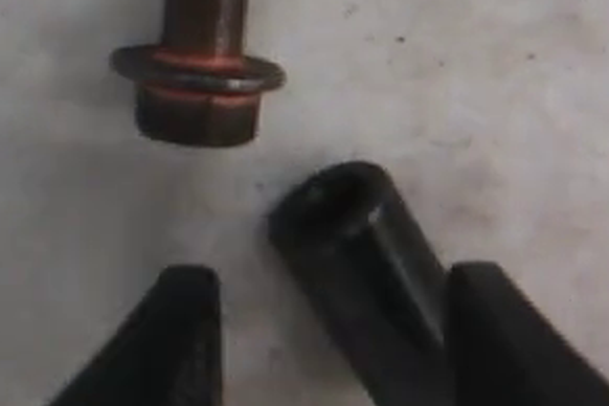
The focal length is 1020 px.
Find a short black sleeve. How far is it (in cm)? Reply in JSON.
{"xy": [367, 289], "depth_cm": 12.3}
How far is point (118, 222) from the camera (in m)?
0.13
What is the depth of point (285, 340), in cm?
13.8
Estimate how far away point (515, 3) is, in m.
0.14
